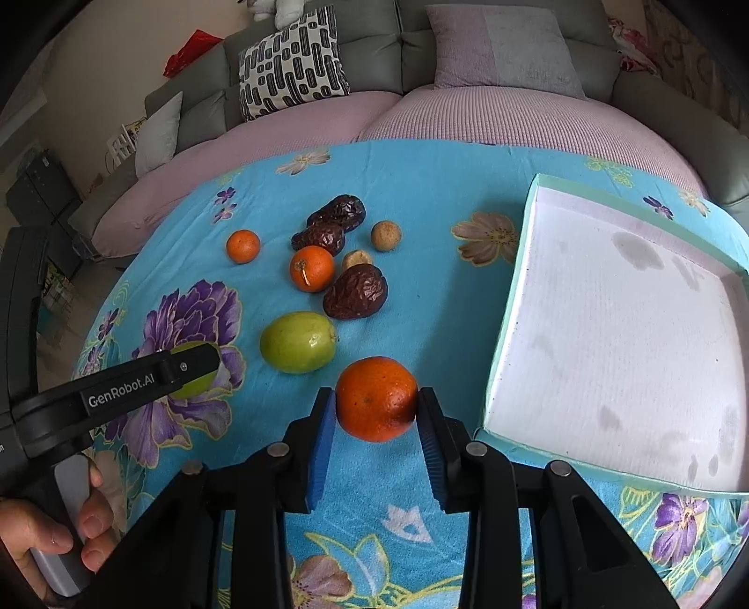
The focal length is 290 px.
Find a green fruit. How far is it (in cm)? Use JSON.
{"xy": [297, 343], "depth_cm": 16.8}
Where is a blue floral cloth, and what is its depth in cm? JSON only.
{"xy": [378, 542], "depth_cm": 11.6}
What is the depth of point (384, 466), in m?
0.141
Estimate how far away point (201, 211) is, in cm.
37.8
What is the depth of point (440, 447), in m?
0.079
